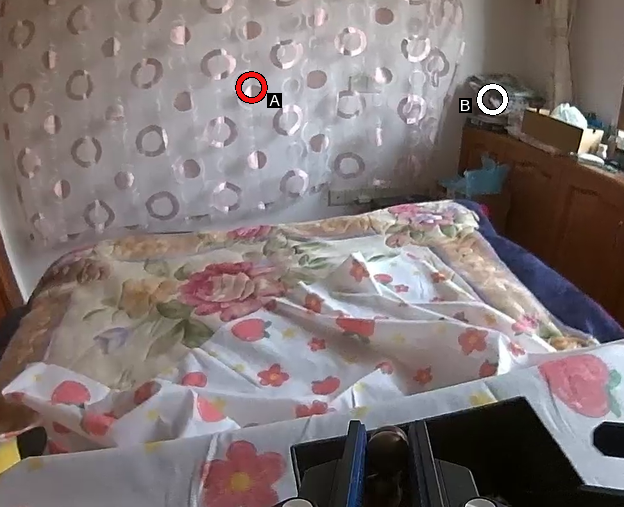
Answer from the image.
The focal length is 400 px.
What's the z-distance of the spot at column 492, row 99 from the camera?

1.78 metres.

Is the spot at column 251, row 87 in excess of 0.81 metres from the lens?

Yes.

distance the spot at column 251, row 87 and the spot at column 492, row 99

1.17 metres.

